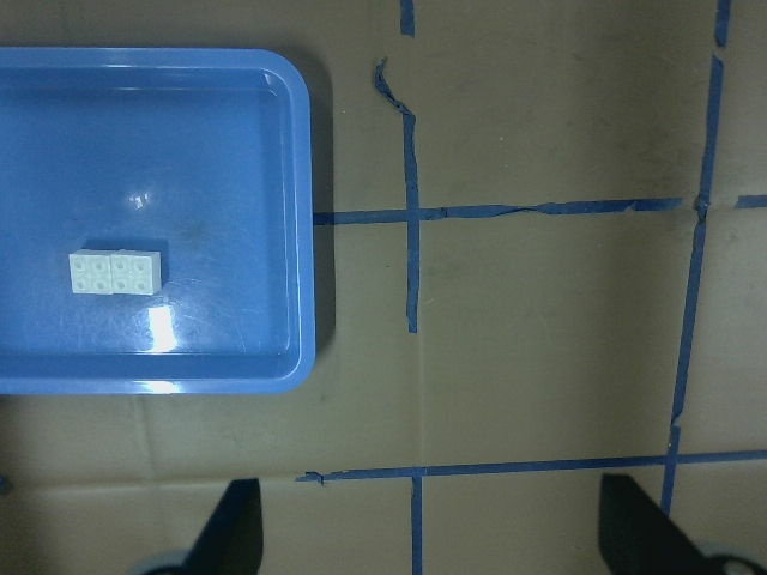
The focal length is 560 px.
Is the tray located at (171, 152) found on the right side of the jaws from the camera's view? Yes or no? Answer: No.
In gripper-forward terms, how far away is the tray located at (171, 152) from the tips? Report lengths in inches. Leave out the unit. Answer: 11.4
